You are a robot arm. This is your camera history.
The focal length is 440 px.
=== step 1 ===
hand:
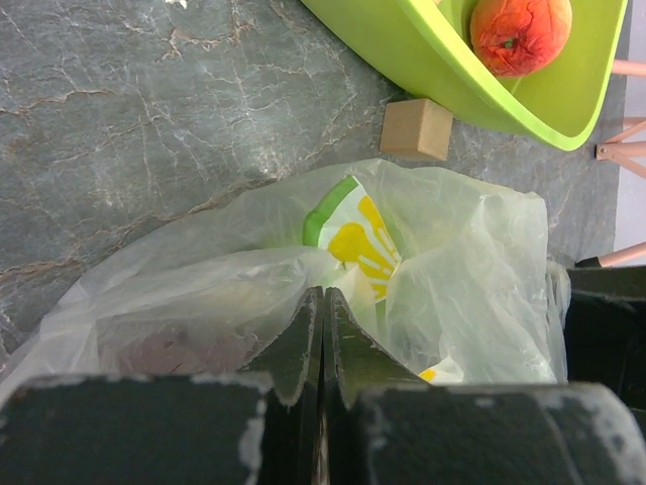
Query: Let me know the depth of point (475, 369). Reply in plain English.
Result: It's roughly 6.4 inches from the lens.
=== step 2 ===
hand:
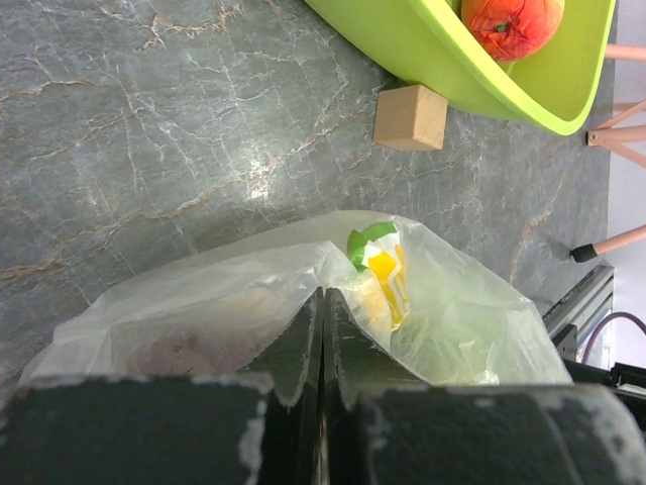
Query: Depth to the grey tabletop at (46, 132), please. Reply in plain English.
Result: 5.8 inches from the camera.
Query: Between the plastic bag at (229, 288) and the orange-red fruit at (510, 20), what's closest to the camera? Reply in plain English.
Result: The plastic bag, it seems.
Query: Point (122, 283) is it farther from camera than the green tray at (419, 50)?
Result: No.
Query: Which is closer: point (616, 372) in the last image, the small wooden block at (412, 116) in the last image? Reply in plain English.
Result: Looks like the small wooden block at (412, 116) in the last image.
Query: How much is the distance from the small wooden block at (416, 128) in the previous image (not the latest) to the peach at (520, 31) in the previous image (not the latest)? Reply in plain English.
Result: Looks like 4.2 inches.
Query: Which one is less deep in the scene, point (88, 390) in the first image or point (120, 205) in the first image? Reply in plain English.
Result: Point (88, 390) in the first image is in front.
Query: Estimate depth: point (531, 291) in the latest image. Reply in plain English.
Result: Somewhere near 18.0 inches.
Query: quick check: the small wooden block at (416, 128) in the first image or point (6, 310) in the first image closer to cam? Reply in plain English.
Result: Point (6, 310) in the first image, by the look of it.
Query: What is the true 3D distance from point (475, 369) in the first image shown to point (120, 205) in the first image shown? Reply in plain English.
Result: About 5.9 inches apart.
